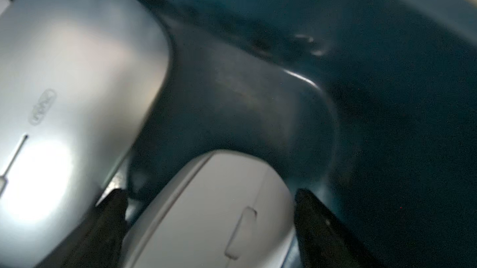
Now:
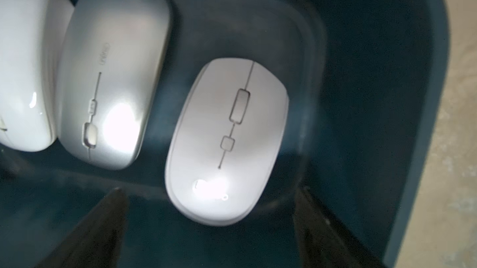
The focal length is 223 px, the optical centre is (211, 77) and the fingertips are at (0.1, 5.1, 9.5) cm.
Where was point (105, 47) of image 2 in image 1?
[48, 97]
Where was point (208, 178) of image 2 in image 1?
out of view
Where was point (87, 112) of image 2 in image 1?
out of view
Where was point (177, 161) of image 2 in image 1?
out of view
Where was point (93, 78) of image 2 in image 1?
[11, 142]
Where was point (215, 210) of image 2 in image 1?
out of view
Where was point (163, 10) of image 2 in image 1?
[160, 55]
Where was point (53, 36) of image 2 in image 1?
out of view
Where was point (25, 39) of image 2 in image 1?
out of view
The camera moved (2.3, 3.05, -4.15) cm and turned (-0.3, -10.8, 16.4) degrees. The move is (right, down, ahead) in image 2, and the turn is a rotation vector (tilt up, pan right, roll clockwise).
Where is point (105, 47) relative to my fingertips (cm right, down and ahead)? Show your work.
Match in image 1: (48, 97)
Lens distortion: small
With the camera's turn undone = (48, 97) rotated by (0.3, 10.8, -16.4) degrees = (115, 129)
Shift in y = 129 - 47 = 82 px
Pixels from centre = 129 - 77 = 52 px
Depth = (focal length · move down - pixels from centre · move ahead) / shift = (223 · 3.05 - 52 · (-4.15)) / 82 = (680.15 - (-215.8)) / 82 = 895.95 / 82 = 10.9 cm
Right of the camera ≈ -5.1 cm
Down from the camera ≈ -1.3 cm
Offset = (right, down, depth) - fingertips = (-5.1, -1.3, 10.9) - (0.1, 5.1, 9.5) = (-5.2, -6.4, 1.4) cm
Between the fingers? no
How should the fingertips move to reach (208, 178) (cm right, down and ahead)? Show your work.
Match in image 1: out of view, so can't triangulate
Depth by eye ≈ 11.6 cm
Right of the camera ≈ -0.1 cm
Down from the camera ≈ 4.9 cm
Offset = (right, down, depth) - fingertips = (-0.1, 4.9, 11.6) - (0.1, 5.1, 9.5) = (-0.2, -0.2, 2.1) cm
Between the fingers? no
